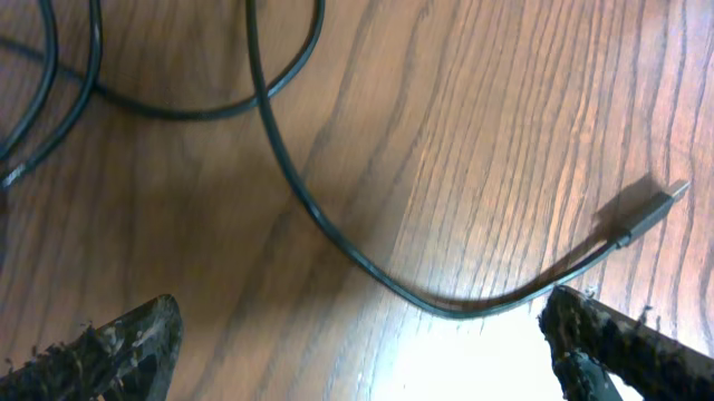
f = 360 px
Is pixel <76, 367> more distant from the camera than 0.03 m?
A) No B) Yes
B) Yes
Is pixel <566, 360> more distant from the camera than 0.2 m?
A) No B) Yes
A) No
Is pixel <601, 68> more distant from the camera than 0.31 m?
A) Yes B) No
B) No
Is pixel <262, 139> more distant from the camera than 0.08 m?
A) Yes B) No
A) Yes
